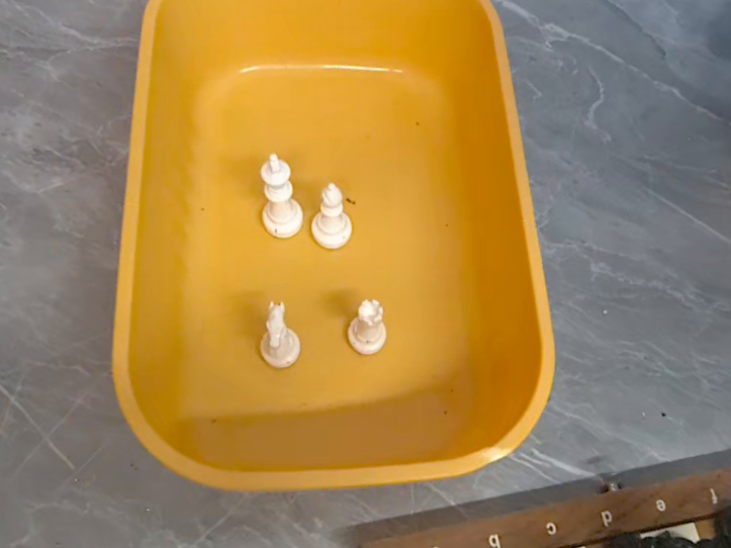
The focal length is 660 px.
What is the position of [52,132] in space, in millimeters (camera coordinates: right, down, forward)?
(-162, -66, 365)

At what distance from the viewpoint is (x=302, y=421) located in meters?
0.298

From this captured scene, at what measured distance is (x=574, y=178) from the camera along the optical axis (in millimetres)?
371

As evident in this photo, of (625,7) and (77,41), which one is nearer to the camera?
(77,41)

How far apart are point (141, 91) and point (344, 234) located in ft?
0.349

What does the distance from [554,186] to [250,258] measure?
0.551 ft

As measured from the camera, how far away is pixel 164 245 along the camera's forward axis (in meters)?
0.303

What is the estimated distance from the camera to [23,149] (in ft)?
1.179

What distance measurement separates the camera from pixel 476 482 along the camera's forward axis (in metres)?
0.292

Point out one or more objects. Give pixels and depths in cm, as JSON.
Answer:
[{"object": "yellow tub", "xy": [501, 205], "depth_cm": 30.3}]

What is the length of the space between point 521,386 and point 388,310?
85mm

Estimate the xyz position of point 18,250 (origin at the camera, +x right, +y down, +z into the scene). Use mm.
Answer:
(-166, -8, 334)

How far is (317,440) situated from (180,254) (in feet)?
0.347

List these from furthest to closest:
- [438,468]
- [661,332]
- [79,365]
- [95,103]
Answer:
1. [95,103]
2. [661,332]
3. [79,365]
4. [438,468]

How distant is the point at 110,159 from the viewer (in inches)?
14.17

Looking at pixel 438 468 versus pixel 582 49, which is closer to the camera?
pixel 438 468

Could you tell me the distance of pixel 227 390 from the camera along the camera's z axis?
0.303 metres

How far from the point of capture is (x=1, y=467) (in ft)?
0.942
